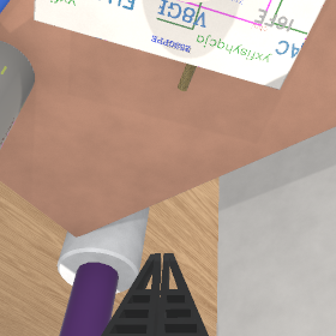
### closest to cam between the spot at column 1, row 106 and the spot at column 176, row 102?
The spot at column 1, row 106

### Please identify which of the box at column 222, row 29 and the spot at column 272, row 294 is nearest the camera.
The box at column 222, row 29

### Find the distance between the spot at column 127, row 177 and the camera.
Approximately 43.9 centimetres

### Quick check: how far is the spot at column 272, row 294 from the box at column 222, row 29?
Approximately 53.0 centimetres

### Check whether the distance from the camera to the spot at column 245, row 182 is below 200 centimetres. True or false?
True

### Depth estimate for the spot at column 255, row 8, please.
Approximately 22.0 centimetres

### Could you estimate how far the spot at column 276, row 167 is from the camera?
Approximately 84.1 centimetres

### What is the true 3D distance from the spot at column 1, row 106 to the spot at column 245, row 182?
Approximately 61.4 centimetres

